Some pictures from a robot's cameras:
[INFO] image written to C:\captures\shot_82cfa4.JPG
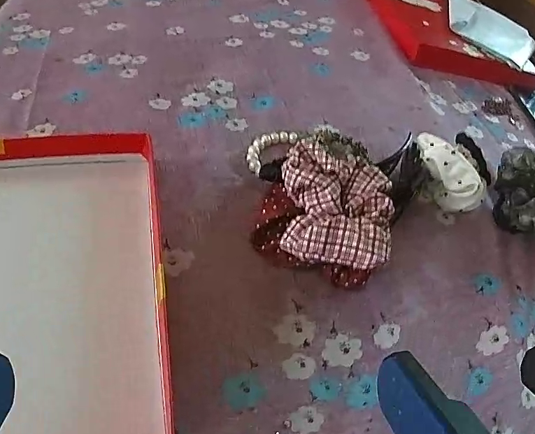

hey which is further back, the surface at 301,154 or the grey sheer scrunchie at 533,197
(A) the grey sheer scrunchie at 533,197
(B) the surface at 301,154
A
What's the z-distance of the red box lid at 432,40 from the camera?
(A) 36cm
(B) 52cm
B
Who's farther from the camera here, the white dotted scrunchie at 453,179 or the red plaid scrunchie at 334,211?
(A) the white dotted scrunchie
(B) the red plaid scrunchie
A
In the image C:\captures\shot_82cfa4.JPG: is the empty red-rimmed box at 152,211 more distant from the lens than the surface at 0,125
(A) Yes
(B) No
B
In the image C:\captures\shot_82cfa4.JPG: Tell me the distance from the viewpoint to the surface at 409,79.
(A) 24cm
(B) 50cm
B
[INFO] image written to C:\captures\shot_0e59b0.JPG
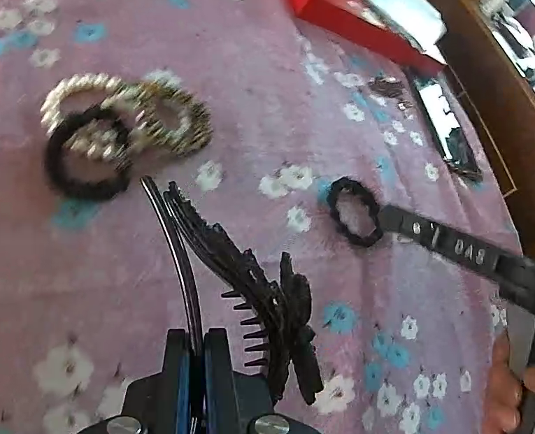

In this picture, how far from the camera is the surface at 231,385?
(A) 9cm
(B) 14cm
A
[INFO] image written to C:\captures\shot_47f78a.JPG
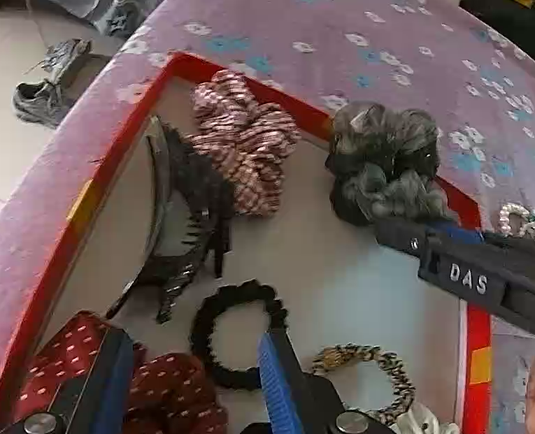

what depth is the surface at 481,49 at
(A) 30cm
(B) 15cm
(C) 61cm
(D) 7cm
C
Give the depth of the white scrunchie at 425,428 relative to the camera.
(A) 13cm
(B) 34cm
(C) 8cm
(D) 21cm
D
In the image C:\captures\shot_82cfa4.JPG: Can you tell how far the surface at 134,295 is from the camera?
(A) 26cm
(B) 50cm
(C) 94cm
A
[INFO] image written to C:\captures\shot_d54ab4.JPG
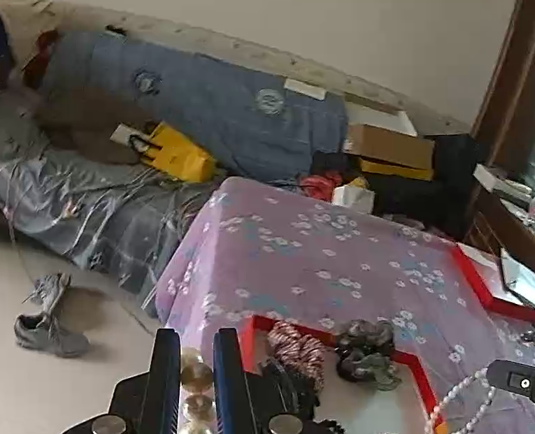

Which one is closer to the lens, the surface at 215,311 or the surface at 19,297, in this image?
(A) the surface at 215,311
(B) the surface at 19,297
A
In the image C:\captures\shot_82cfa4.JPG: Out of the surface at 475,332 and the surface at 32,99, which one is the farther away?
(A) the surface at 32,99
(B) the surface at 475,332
A
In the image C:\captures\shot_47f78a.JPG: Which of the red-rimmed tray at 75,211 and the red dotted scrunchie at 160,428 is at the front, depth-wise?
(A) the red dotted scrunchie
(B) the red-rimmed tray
A
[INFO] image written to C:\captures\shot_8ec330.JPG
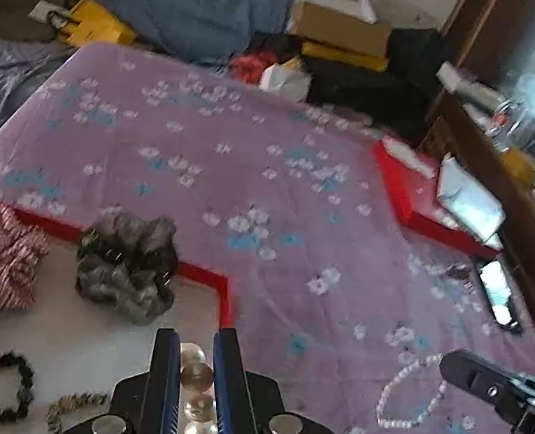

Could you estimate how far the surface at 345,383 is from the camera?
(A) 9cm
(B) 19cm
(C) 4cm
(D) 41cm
D
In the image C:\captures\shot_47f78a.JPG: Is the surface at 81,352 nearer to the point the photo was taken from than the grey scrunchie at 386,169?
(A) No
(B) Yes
B
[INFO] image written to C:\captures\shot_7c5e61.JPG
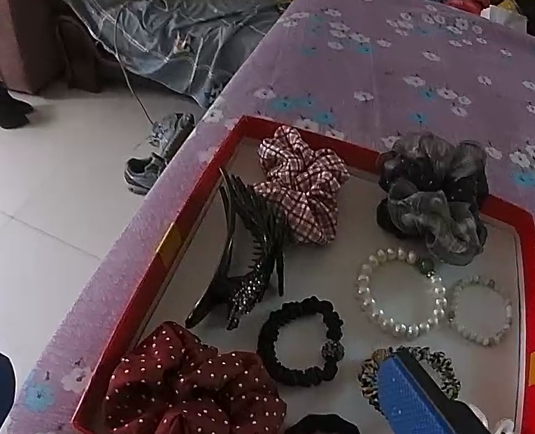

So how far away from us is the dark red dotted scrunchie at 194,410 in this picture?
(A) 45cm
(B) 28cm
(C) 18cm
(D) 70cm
C
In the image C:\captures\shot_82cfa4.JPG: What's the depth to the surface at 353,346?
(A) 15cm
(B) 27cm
B
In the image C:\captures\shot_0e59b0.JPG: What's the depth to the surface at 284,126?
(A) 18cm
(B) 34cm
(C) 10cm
B
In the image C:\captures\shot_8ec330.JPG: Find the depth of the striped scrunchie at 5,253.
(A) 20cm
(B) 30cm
B
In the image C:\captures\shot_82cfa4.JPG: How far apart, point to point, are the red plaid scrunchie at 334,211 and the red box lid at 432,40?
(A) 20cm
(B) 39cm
B
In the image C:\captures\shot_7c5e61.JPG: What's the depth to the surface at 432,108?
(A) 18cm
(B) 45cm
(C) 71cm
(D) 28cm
B
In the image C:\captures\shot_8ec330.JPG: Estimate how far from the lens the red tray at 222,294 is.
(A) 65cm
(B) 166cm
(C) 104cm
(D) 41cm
D
